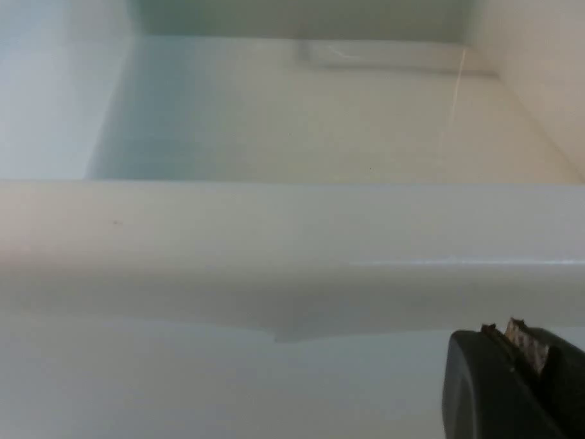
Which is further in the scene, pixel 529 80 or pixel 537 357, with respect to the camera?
pixel 529 80

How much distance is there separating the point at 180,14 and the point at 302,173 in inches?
10.19

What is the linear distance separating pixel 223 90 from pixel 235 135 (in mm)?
72

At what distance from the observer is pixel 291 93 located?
1.631 feet

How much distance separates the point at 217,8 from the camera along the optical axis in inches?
22.19

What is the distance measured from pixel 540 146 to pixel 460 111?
71 mm

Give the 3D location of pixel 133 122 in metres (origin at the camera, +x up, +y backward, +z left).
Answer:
(0.074, -0.444, 0.122)

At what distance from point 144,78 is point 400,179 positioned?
242 millimetres

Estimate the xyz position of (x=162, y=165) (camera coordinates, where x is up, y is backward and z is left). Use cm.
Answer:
(3.8, -40.3, 9.1)

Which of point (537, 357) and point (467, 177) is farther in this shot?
point (467, 177)

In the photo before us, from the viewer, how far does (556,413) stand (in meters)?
0.084

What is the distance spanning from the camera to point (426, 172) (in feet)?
1.361

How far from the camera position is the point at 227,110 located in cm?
46.6

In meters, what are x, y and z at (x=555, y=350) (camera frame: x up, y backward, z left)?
(-0.023, -0.102, -0.046)

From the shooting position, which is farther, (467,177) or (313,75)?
(313,75)

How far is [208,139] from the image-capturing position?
0.432 m

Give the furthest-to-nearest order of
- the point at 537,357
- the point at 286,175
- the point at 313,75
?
the point at 313,75
the point at 286,175
the point at 537,357

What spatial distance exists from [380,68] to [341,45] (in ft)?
0.187

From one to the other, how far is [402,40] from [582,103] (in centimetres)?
22.5

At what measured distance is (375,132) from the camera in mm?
454

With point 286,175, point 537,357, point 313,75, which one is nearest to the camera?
point 537,357

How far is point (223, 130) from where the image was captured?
1.449ft

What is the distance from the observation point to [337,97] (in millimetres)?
497
